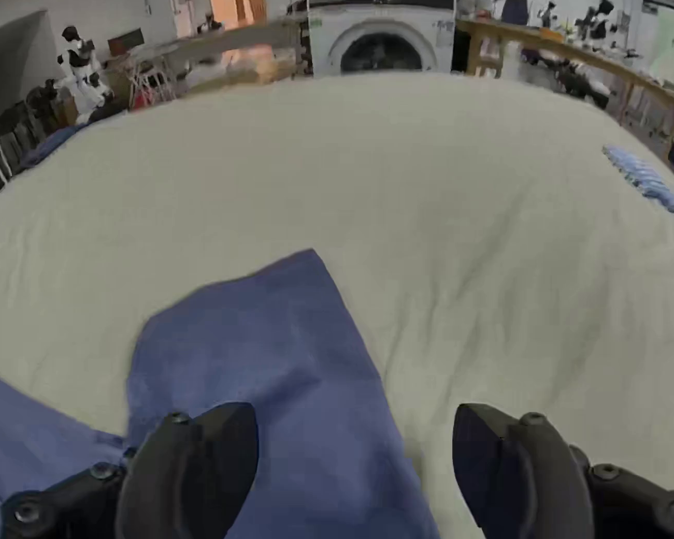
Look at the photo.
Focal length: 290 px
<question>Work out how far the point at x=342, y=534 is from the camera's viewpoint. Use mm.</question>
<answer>114 mm</answer>
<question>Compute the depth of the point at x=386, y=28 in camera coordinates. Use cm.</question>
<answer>92.5 cm</answer>
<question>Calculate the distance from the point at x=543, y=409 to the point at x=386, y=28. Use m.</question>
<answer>1.326 m</answer>
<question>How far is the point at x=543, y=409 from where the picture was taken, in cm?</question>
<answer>14.2 cm</answer>
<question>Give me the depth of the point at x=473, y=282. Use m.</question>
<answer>0.211 m</answer>
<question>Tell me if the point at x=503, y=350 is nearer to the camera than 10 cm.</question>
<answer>no</answer>
